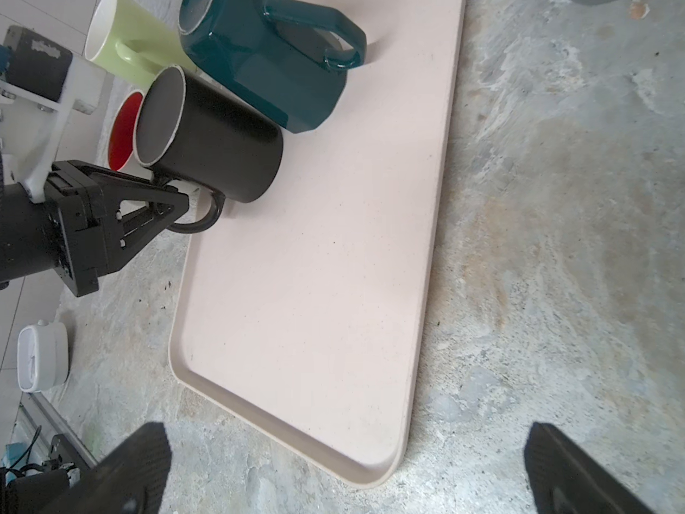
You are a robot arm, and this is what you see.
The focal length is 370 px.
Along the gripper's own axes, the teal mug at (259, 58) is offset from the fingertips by 64 mm to the left, 73 mm up and 219 mm forward.
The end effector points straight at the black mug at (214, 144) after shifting 109 mm to the left and 13 mm up.
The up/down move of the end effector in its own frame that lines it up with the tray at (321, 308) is 89 mm down.
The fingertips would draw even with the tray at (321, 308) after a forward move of 164 mm.
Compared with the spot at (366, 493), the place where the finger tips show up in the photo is higher.
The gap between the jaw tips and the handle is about 288 mm.
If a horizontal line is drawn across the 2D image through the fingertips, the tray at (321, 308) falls above it.
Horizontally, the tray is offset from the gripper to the left.
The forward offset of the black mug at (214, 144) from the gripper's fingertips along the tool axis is 230 mm.
